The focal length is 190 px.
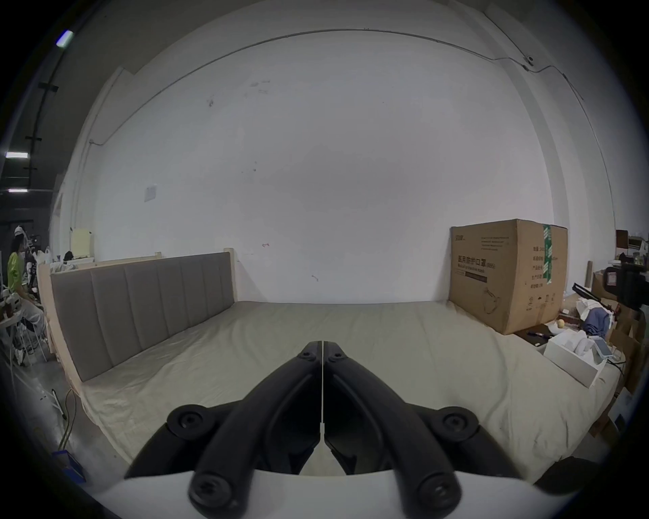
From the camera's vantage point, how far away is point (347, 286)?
3.990 ft

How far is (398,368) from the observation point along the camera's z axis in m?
0.502

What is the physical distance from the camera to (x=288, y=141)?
1178 millimetres

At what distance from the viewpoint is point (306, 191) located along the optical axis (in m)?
1.196

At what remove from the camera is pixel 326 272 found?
4.019 ft

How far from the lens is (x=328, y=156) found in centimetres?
116.0

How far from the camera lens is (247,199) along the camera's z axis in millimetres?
1242

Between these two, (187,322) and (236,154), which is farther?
(236,154)

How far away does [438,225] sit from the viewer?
111.6cm

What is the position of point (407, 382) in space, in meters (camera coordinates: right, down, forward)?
(0.226, 0.336, 0.429)

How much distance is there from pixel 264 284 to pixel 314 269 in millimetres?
371

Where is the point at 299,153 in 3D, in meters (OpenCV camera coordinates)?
(-0.176, -0.732, 1.179)

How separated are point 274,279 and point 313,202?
0.570m

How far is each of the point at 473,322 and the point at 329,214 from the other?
1.030 metres

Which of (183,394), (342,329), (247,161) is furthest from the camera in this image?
(247,161)

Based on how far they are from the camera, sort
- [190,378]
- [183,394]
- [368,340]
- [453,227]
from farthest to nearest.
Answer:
[453,227] > [368,340] > [190,378] > [183,394]

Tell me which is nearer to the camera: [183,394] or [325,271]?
[183,394]

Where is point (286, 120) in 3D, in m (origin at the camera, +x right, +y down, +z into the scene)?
(-0.284, -1.041, 1.165)

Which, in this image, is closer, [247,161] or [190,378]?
[190,378]

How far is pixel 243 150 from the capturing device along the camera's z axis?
121.6cm

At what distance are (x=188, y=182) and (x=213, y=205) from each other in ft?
1.321

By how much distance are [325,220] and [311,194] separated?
0.649 ft

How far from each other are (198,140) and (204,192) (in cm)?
55.7
